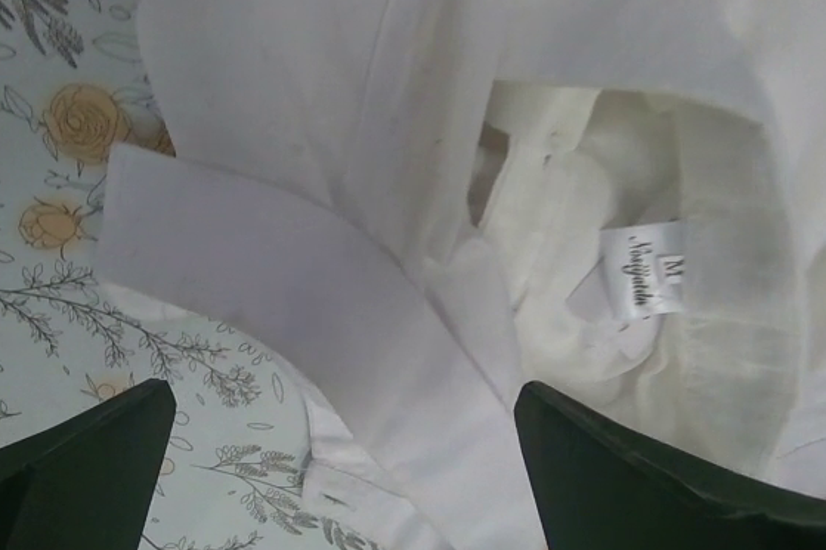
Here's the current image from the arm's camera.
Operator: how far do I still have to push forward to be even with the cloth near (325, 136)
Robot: About 6.5 cm, forward only.
